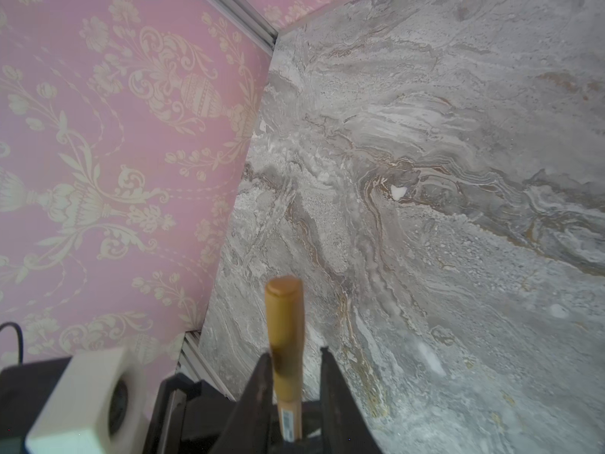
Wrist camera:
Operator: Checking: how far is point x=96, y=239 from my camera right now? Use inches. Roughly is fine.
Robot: 19 inches.
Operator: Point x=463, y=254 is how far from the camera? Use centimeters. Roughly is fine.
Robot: 27 centimeters.
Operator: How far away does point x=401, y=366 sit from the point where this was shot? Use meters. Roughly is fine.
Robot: 0.29 meters.
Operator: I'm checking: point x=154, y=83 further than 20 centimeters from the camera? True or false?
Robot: True.
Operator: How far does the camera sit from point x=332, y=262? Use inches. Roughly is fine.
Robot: 15 inches.
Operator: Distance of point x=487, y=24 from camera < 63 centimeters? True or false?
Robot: True.
